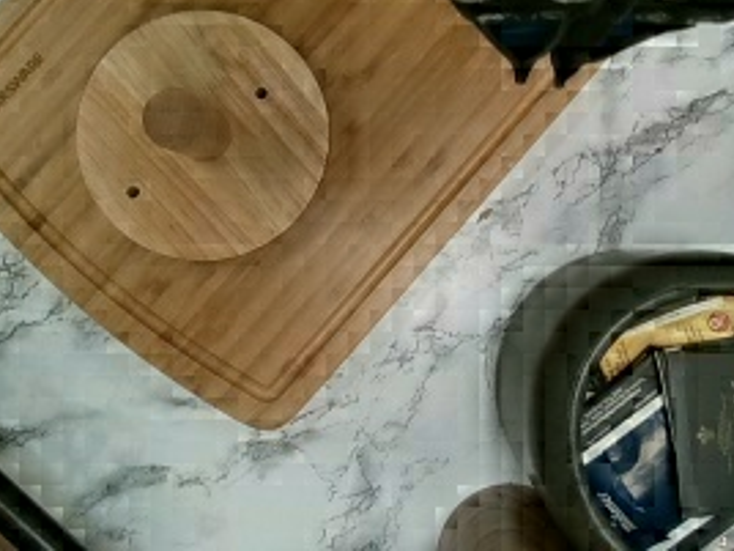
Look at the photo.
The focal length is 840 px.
### Suppose the fingers open to 26 centimeters. Is the wooden lid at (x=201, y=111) too wide to slip between them? Reply YES or NO.
NO

### To drag the cutting board at (x=250, y=322) across to the wooden lid, does it go up or down in the image?
up

